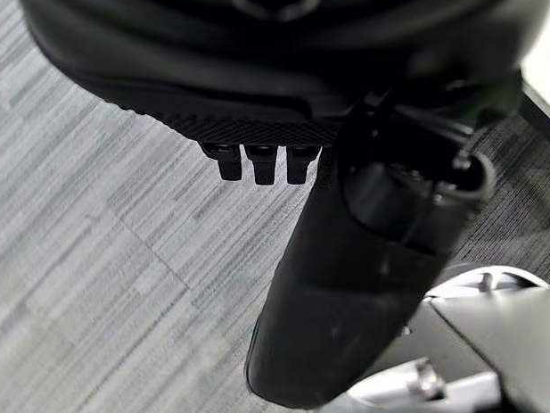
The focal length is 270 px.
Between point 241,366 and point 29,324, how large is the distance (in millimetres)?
526

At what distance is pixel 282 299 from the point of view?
73mm

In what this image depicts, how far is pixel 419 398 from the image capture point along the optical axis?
12.7 cm

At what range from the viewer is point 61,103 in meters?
0.799

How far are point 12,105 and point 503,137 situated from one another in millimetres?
1316

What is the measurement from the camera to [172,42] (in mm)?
46

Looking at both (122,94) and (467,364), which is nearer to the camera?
(122,94)

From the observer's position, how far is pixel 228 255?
0.637m

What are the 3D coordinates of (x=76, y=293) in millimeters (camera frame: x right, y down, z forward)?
(-474, 208, 665)

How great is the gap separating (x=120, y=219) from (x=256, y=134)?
0.721m

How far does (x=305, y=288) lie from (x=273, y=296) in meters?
0.017

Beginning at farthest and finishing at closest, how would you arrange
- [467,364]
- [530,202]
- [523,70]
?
[530,202]
[523,70]
[467,364]

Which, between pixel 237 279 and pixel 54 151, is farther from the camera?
pixel 54 151

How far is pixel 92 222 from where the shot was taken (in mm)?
701

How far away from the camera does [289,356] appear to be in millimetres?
76

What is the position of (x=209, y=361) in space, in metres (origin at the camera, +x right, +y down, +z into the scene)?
(-0.141, 0.340, 0.590)

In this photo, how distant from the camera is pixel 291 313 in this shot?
0.231 feet

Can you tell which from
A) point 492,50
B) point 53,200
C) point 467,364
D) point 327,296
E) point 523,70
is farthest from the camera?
point 53,200

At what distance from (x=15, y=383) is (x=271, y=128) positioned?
3.081 ft

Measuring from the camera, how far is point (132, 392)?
596 mm

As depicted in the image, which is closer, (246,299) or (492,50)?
(492,50)

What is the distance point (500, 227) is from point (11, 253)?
3.851 feet

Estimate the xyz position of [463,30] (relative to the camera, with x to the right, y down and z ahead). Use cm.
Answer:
(2.8, -2.7, 4.0)
